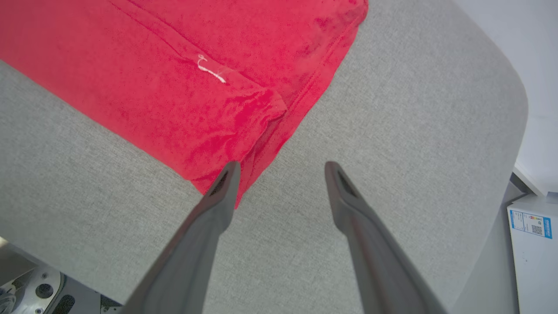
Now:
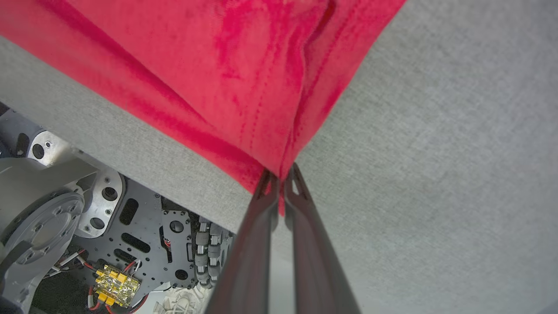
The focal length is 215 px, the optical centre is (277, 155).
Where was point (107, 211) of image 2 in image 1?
[38, 310]
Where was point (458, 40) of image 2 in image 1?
[318, 210]
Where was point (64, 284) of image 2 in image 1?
out of view
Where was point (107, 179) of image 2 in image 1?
[45, 276]
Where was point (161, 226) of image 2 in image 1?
out of view
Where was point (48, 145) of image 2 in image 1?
out of view
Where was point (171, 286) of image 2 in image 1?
out of view
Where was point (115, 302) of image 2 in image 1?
out of view
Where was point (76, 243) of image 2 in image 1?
out of view
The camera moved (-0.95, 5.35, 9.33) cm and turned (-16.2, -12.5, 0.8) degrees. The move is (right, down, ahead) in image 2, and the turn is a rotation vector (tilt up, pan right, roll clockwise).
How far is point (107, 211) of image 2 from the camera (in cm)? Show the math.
Match in image 1: (38, 310)
Lens distortion: too large to triangulate
Depth ~ 37.7 cm
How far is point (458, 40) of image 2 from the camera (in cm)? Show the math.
Match in image 1: (318, 210)
Lens distortion: too large to triangulate
Depth ~ 10.6 cm
